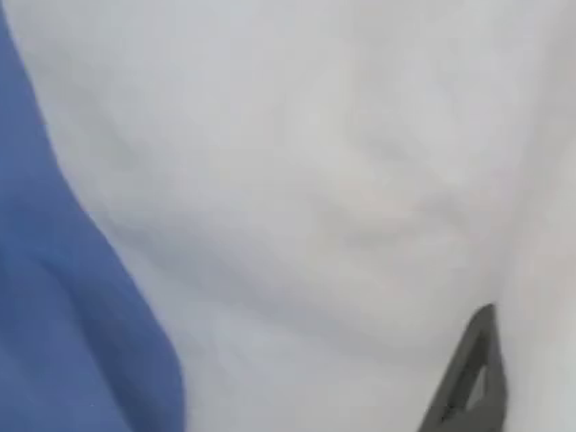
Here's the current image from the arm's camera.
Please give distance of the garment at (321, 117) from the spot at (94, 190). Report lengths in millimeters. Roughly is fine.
45 mm

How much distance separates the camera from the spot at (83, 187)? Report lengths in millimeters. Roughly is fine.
141 mm

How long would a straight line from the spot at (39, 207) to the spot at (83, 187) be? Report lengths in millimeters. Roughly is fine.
10 mm

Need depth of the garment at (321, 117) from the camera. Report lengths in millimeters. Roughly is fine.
120 mm

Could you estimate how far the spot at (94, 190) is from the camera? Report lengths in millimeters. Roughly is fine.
139 mm

